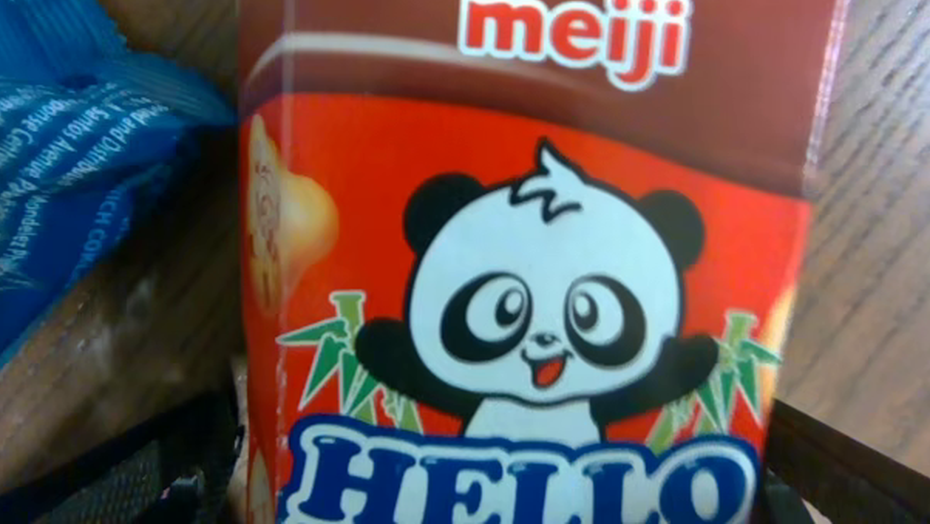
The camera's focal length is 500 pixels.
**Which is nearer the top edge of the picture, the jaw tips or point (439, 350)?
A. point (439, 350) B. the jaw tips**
A.

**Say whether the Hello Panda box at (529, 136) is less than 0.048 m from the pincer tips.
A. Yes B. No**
B.

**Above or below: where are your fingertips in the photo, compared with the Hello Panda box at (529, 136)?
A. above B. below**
B.

